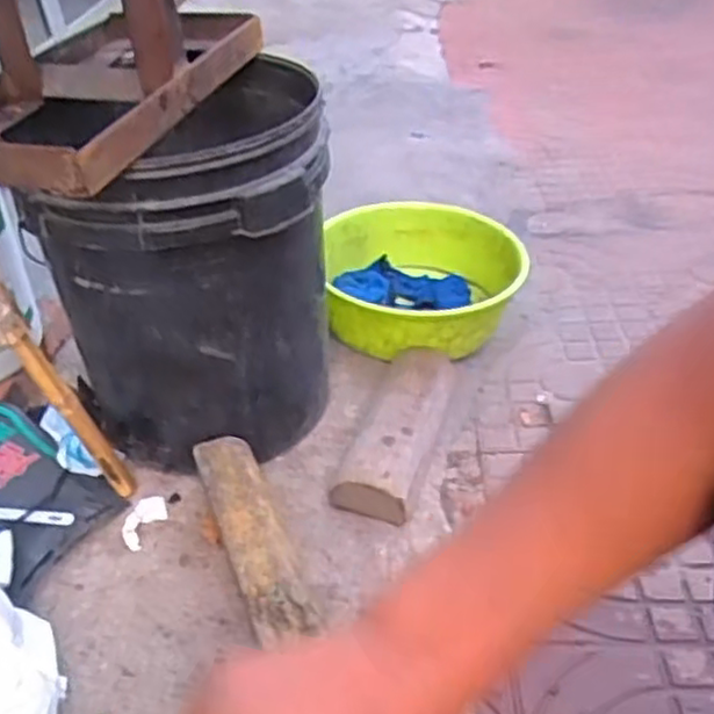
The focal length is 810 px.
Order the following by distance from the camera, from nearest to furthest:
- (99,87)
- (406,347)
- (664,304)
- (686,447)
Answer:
(686,447), (99,87), (406,347), (664,304)

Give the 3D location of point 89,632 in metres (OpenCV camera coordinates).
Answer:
(-0.275, 0.284, 0.825)

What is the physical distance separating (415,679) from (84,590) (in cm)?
62.3

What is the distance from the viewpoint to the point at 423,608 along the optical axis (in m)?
0.36

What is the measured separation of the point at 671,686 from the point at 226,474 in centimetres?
50.5

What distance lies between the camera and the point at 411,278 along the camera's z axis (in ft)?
4.46

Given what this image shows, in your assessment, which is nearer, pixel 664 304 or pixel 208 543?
pixel 208 543

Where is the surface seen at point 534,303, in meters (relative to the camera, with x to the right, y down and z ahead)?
(0.303, -0.091, 1.384)

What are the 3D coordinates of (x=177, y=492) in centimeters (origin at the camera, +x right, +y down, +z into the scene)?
(-22.1, 16.7, 98.5)

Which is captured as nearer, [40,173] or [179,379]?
[40,173]

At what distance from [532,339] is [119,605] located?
0.76 metres

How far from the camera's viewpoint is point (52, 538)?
0.88 meters

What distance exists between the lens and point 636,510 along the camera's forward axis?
35.1 cm

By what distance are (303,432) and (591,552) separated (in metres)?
0.70

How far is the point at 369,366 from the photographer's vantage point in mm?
1209

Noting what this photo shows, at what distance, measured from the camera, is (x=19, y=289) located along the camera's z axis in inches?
45.75

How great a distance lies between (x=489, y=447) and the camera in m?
1.10

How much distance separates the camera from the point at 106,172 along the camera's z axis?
0.67 meters

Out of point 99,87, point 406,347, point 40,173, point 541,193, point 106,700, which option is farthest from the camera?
point 541,193

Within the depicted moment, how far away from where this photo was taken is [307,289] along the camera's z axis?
946mm

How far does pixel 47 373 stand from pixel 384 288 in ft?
1.93

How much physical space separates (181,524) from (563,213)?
111.9 centimetres

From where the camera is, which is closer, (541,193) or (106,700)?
(106,700)
